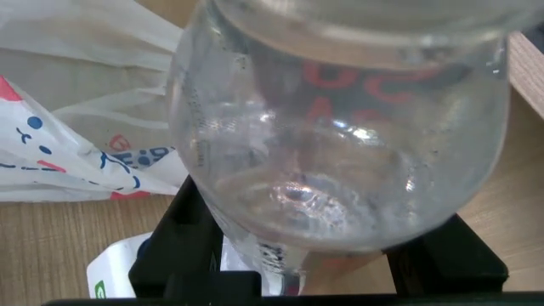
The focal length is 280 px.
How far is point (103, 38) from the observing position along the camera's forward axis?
0.272 metres

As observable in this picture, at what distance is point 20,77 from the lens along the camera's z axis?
222mm

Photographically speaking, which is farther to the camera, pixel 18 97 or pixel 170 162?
pixel 170 162

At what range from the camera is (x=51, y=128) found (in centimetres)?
13.7

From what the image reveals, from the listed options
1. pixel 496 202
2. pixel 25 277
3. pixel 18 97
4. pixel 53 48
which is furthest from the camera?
pixel 496 202

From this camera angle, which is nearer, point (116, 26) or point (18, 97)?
point (18, 97)

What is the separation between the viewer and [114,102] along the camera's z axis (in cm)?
25.9

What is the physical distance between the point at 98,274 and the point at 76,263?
0.103 feet

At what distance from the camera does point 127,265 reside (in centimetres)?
16.0

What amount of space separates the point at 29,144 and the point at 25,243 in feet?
0.269

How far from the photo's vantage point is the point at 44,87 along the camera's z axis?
230mm

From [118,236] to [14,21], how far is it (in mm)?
201

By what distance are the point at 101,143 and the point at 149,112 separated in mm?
66

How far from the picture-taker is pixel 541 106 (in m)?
0.216

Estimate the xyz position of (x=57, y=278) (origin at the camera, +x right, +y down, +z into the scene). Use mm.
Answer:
(-138, 82, 178)

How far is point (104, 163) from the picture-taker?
151mm

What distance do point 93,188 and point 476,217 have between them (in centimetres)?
44.1

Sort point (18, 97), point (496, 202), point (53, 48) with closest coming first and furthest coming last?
point (18, 97) < point (53, 48) < point (496, 202)

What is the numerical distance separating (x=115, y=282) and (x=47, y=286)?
0.182ft

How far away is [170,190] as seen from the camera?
0.185 metres

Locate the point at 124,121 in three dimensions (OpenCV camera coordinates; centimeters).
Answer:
(-13.5, -2.8, 25.5)

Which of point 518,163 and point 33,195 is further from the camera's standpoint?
point 518,163

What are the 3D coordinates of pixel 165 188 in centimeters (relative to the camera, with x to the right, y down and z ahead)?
(-6.8, 2.4, 17.9)
